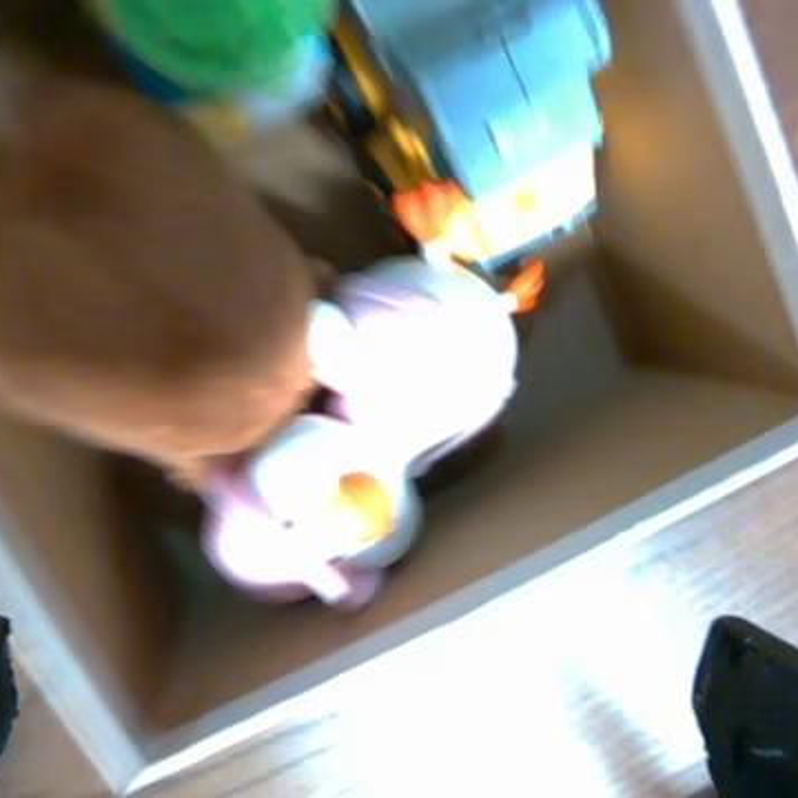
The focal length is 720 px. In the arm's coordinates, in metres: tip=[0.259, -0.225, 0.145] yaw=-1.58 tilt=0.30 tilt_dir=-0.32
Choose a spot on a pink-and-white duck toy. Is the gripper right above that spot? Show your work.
Pink-and-white duck toy: at (311, 519)
Spot straight below the gripper: (307, 477)
Error right in the image ≈ 0.001 m
Error up in the image ≈ -0.010 m
Image right, in the arm's axes = (cos(yaw), sin(yaw)) = (cos(-1.58), sin(-1.58)) = (-0.009, -1.000)
Image up, in the arm's axes = (-sin(yaw), cos(yaw)) = (1.000, -0.009)
Move = error right × image right + error up × image up = 0.001 × (-0.009, -1.000) + (-0.010) × (1.000, -0.009) = (-0.010, -0.001) m
Goal = tip + move = (0.259, -0.225) + (-0.010, -0.001) = (0.249, -0.226) m
Length of the move = √((-0.010)² + (-0.001)²) = 0.010 m
Lined up (within 0.02 m)? 0.010 < 0.02, so yes
